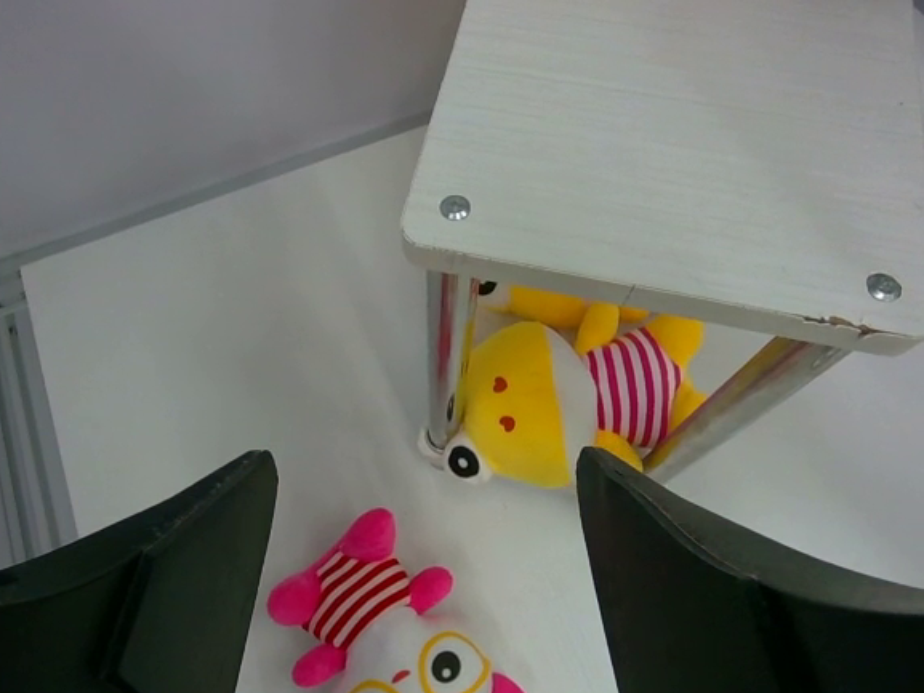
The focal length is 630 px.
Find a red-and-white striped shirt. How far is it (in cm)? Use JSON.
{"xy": [359, 591], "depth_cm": 45.4}
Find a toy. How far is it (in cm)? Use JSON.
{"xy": [417, 692], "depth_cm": 41.1}
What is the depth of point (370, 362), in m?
0.597
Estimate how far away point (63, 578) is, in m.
0.074
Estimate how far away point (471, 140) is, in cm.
25.6
